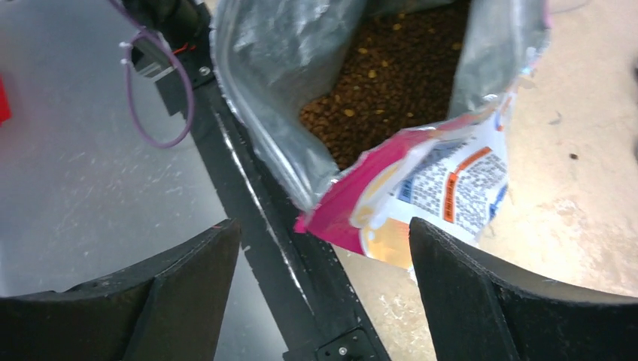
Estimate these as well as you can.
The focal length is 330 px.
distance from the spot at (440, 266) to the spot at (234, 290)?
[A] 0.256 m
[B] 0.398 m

B

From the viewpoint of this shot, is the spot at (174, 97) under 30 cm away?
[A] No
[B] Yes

A

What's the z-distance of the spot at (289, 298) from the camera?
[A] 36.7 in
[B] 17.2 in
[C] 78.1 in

B

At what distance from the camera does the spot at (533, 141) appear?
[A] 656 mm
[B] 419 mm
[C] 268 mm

B

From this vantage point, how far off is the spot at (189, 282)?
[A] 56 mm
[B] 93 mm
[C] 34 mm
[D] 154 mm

B

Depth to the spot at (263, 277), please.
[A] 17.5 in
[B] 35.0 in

A

